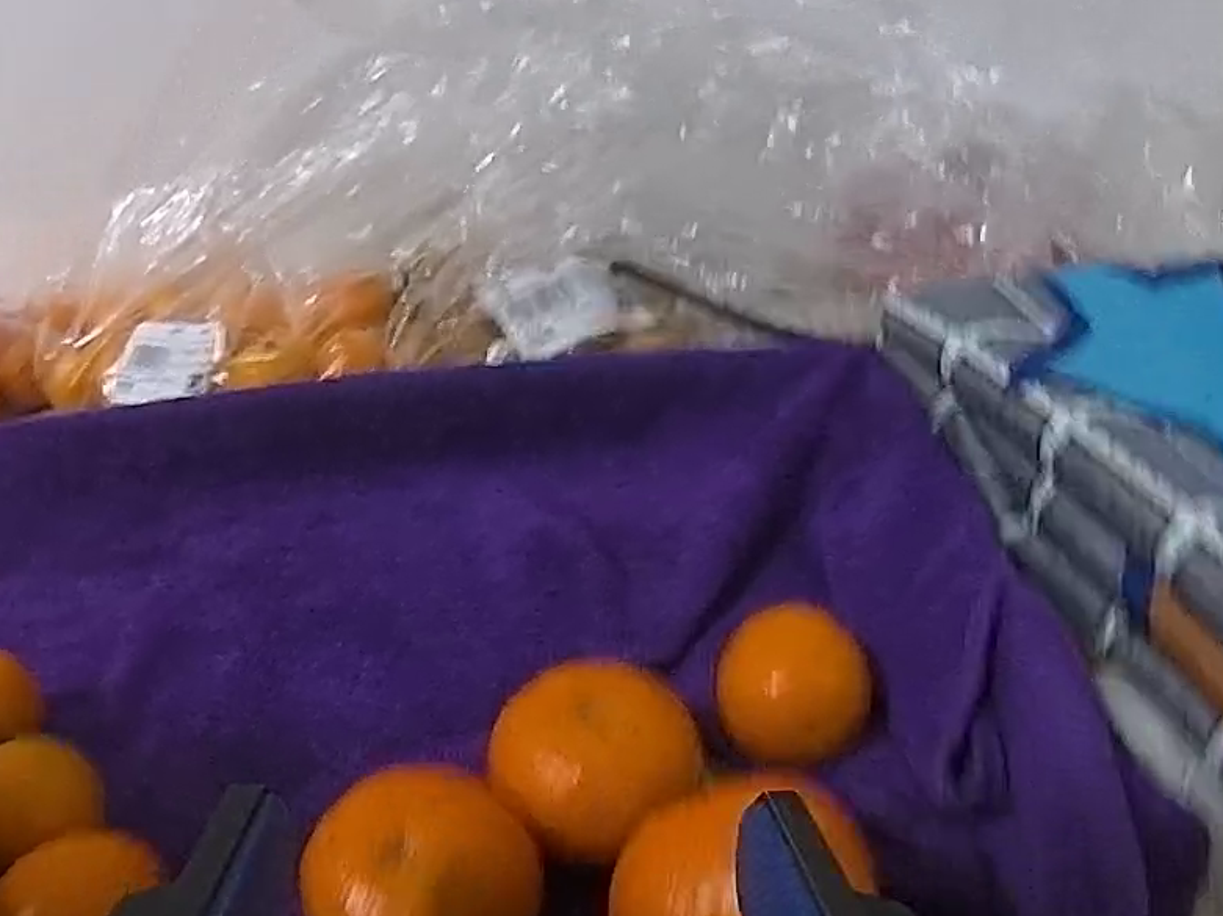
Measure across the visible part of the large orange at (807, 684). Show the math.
Physical size ≈ 3.1 cm
Opposite edges: (716, 684), (873, 684)
Apparent size = 873 - 716 = 157 px
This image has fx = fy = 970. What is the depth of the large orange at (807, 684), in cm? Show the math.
Depth = focal length * physical size / apparent size = 970 * 3.1 / 157 = 19.2 cm
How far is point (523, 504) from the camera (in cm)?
27.4
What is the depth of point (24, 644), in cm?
26.1
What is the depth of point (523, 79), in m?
0.363
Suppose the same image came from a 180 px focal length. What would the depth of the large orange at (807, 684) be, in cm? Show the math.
Depth = focal length * physical size / apparent size = 180 * 3.1 / 157 = 3.6 cm
